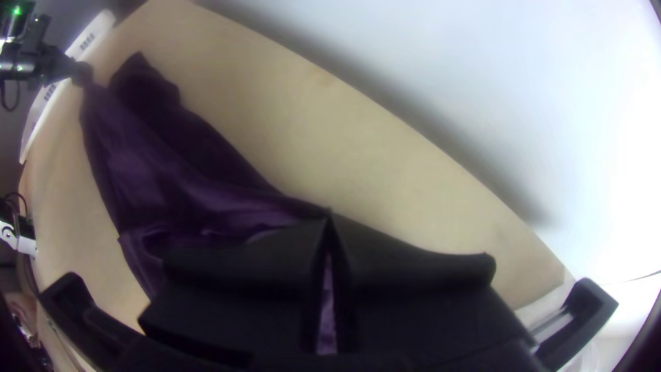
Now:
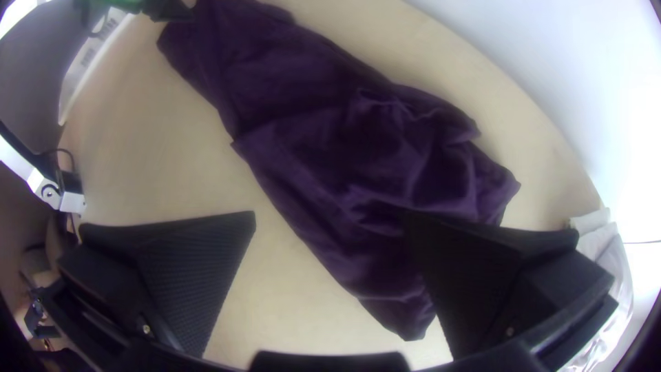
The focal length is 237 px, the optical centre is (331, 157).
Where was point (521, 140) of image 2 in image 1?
[445, 234]
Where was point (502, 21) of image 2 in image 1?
[441, 68]
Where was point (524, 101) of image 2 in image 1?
[457, 178]
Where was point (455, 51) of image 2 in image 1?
[360, 122]
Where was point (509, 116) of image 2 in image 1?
[430, 204]
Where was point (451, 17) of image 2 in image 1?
[379, 68]
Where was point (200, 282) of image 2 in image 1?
on the gripper
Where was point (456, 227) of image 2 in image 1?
on the gripper
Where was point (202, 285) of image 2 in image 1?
on the gripper
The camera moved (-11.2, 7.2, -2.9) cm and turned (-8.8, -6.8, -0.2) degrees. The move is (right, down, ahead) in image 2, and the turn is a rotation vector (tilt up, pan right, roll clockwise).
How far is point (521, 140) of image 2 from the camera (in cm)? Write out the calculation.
In image 1: (445, 234)
Lens distortion: too large to triangulate
Estimated depth ≈ 24.4 cm
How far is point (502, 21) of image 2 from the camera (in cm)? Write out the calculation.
In image 1: (441, 68)
Lens distortion: too large to triangulate
Estimated depth ≈ 27.7 cm
